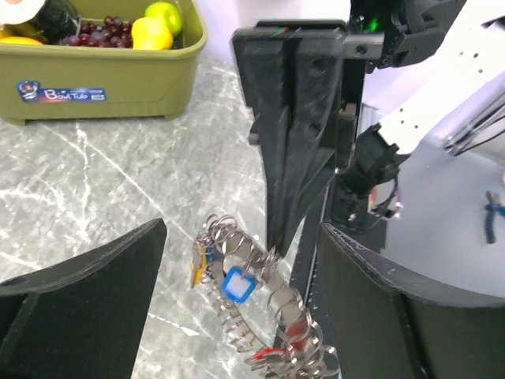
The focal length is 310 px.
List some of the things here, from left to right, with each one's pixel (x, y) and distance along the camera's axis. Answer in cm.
- red grape bunch: [114, 32], 61.3 cm
- olive green plastic bin: [136, 83], 50.2 cm
- yellow pear: [147, 33], 55.0 cm
- green apple: [170, 13], 60.5 cm

